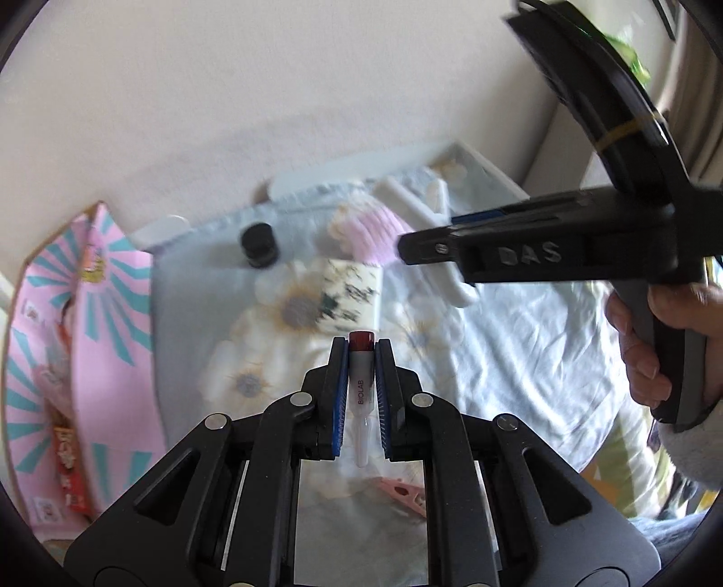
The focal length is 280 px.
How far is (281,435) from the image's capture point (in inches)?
2.38

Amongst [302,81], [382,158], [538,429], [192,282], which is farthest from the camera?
[382,158]

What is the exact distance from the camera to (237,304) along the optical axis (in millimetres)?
233

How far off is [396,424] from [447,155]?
0.37 metres

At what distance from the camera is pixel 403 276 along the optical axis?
0.25m

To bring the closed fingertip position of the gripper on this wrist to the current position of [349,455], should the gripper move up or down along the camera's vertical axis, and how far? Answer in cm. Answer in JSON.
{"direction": "down", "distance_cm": 9.1}

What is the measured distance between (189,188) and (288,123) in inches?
4.84

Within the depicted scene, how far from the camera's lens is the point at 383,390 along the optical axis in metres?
0.08

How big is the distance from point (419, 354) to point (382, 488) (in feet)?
0.35

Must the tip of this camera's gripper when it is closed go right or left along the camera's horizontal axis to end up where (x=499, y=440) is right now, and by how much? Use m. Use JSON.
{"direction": "right", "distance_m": 0.036}

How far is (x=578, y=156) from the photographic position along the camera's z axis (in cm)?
31.7

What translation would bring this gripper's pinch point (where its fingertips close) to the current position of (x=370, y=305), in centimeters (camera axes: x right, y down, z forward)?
(0.7, -1.3, 8.4)

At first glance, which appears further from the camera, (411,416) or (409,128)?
(409,128)

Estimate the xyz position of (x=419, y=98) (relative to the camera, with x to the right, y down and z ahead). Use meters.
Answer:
(0.067, -0.209, 0.272)

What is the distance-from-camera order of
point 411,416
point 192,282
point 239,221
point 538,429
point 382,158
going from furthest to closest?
point 382,158, point 239,221, point 192,282, point 538,429, point 411,416

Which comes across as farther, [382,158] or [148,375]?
[382,158]

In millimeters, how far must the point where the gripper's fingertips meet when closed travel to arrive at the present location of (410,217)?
84

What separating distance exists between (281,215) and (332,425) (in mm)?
259

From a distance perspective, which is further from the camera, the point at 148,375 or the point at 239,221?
the point at 239,221

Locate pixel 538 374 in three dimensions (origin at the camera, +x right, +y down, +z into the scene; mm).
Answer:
(153, 85, 196)

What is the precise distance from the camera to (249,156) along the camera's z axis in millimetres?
251

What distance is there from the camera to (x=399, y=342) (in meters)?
0.22

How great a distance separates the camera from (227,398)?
18.5 cm

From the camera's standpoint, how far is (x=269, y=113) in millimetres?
225

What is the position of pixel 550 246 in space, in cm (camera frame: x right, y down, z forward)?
(5.3, -0.9, 6.6)

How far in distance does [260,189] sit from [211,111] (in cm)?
11.0

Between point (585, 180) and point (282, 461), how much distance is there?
512mm
